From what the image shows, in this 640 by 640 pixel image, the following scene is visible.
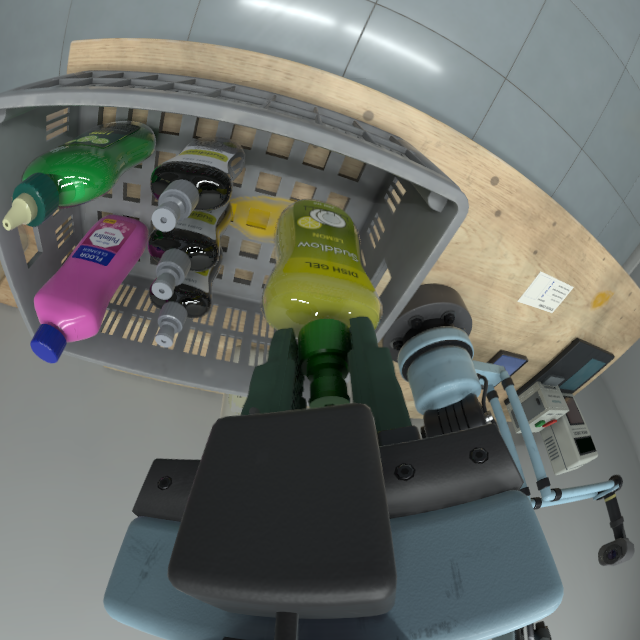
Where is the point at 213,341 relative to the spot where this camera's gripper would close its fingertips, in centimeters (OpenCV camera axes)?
(-14.1, 1.5, 22.6)

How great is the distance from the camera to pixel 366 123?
0.275m

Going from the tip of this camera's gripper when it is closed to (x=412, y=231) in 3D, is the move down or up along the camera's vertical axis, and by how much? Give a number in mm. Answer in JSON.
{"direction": "up", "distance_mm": 90}

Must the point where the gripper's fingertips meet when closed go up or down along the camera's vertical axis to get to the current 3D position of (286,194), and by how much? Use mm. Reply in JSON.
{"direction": "up", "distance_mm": 160}

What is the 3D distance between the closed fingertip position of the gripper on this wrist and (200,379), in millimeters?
239

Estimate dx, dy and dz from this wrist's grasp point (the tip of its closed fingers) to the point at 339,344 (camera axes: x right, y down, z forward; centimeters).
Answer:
(0.6, -0.2, -1.7)

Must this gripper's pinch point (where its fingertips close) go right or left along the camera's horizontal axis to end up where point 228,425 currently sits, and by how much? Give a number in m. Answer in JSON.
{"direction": "left", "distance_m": 0.020}

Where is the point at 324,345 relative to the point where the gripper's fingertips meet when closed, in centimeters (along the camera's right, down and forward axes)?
(-0.1, -0.2, -1.9)

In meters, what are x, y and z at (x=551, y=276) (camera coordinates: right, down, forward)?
(0.427, -0.080, 0.456)

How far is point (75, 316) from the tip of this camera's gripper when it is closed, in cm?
24.0

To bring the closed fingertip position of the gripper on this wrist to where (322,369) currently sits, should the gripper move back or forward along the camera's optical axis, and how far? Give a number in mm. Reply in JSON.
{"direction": "back", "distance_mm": 20}

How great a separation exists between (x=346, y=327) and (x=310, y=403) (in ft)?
0.142

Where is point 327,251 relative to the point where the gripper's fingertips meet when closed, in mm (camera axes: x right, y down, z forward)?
(2, -54, 23)

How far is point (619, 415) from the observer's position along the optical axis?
1.366 meters

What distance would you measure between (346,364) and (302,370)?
2.2 centimetres

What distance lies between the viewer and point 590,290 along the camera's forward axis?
1.588 ft

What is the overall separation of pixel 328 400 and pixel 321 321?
0.129ft

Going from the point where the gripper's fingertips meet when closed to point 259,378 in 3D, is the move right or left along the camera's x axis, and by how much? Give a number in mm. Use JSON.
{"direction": "left", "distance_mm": 27}

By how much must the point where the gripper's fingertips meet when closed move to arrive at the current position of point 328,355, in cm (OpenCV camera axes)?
(0.1, 0.3, -1.8)

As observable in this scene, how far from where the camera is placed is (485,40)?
72.5cm
